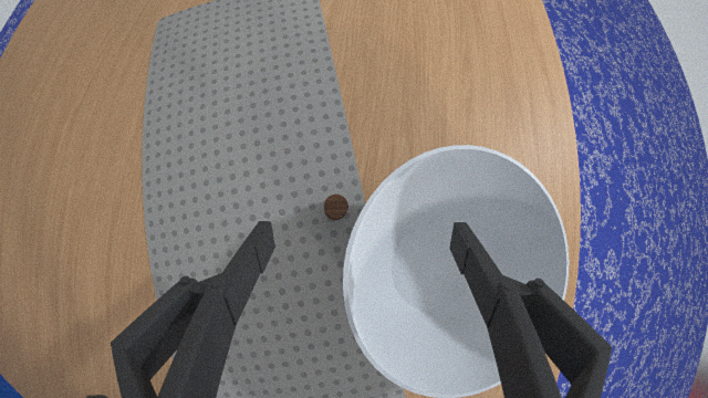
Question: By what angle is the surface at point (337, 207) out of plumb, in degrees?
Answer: 90

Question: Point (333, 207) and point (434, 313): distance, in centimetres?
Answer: 13

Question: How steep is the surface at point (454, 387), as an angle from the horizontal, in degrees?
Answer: 85

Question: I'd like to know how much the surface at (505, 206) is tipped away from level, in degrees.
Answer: 62

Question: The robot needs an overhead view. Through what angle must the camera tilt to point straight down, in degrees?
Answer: 10

